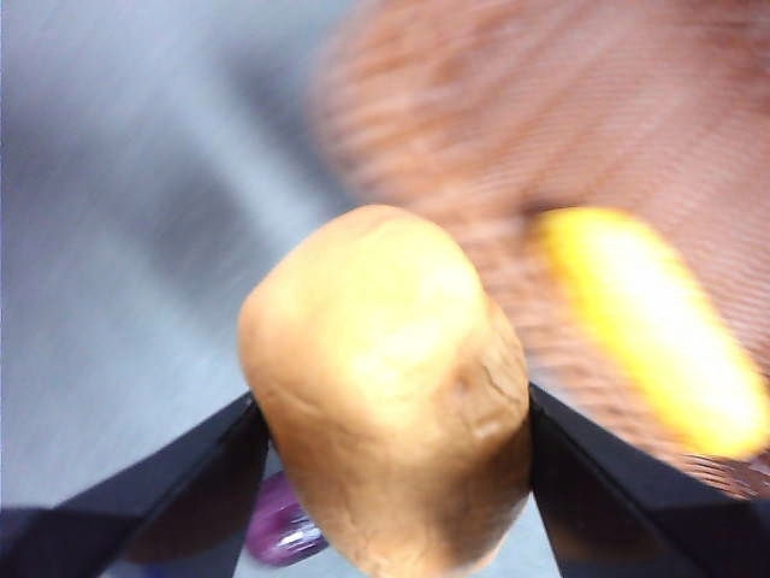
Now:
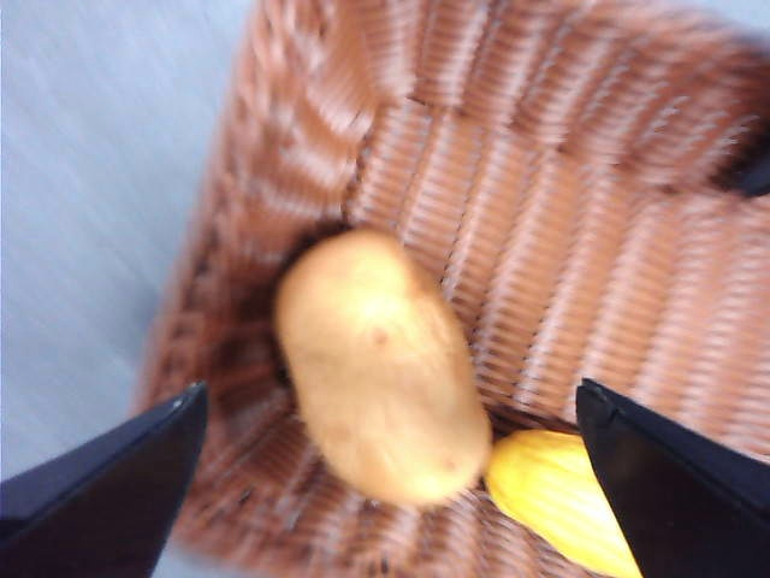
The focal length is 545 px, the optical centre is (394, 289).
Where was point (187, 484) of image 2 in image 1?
on the gripper
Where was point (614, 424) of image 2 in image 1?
on the gripper
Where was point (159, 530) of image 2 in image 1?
on the gripper
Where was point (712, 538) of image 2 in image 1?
on the gripper
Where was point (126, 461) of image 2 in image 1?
on the gripper
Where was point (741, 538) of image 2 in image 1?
on the gripper
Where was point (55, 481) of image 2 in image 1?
on the gripper
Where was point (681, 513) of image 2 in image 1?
on the gripper
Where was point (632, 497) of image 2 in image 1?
on the gripper
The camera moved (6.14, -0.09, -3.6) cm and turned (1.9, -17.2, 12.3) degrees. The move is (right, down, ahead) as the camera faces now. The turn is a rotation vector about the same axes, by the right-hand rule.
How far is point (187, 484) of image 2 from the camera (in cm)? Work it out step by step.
In image 1: it moves with the camera, so can't triangulate
Depth ≈ 10.0 cm
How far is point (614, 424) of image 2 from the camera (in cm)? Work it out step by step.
In image 1: it moves with the camera, so can't triangulate
Depth ≈ 10.5 cm
